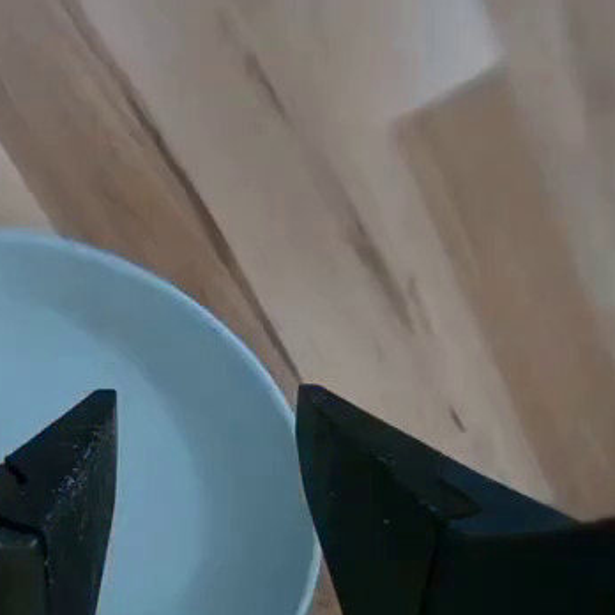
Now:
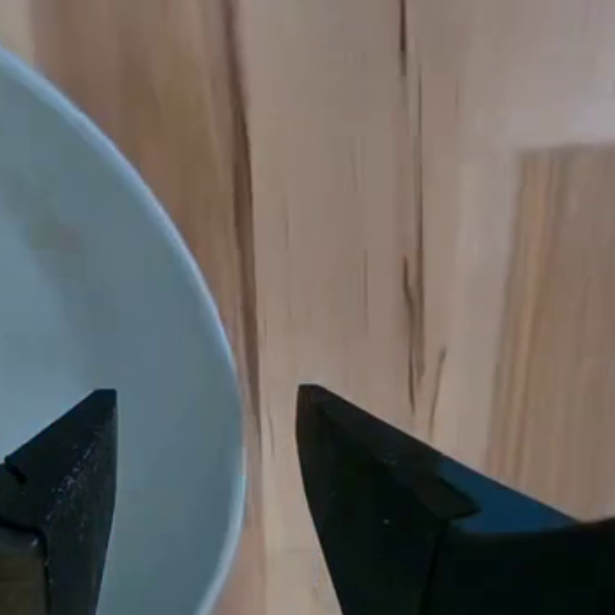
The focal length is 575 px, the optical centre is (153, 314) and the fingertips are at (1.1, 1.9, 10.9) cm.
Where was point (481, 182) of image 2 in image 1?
[372, 150]
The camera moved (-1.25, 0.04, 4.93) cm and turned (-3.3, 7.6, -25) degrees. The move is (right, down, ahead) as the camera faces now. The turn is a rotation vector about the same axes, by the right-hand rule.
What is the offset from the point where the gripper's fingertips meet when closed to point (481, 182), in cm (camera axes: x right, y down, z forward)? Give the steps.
Same point in image 1: (372, 150)
Lens distortion: small
With the camera's turn undone = (372, 150) rotated by (3.3, -7.6, 25) degrees = (346, 212)
Disparity in x = 346 - 481 = -135 px
Pixels from centre = 346 - 153 = 193 px
Depth = (focal length × move right - pixels from centre × move ahead) / disparity = (575 × (-1.25) - 193 × 4.93) / (-135) = (-718.75 - 951.49) / (-135) = -1670.24 / (-135) = 12.4 cm
Right of the camera = (x - centre x) × depth / focal length = (481 - 153) × 12.4 / 575 = 7.1 cm
Down from the camera = (y - centre y) × depth / focal length = (182 - 314) × 12.4 / 575 = -2.8 cm
From the fingertips = (right, down, depth) - fingertips = (7.1, -2.8, 12.4) - (1.1, 1.9, 10.9) = (6.0, -4.7, 1.5) cm
Between the fingers? no
